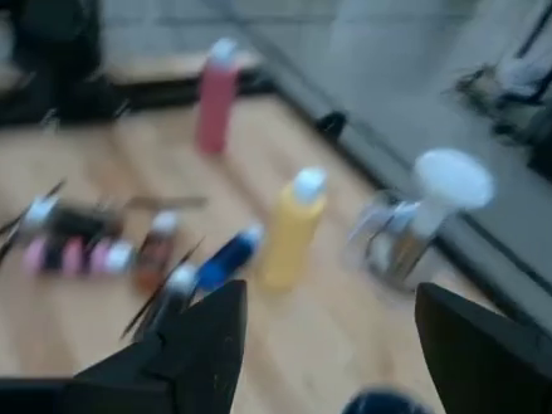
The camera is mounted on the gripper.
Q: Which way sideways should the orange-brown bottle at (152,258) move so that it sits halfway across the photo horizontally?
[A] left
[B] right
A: [B] right
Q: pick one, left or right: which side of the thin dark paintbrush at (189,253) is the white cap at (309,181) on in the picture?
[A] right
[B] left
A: [A] right
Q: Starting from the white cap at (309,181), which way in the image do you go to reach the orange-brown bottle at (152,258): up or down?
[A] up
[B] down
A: [B] down
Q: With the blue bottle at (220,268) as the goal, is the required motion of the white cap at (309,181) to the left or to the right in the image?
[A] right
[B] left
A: [B] left
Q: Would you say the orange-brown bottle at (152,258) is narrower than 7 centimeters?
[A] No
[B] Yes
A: [B] Yes
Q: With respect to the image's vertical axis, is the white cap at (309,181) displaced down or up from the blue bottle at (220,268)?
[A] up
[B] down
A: [A] up
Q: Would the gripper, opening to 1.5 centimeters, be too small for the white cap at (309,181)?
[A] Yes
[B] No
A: [A] Yes
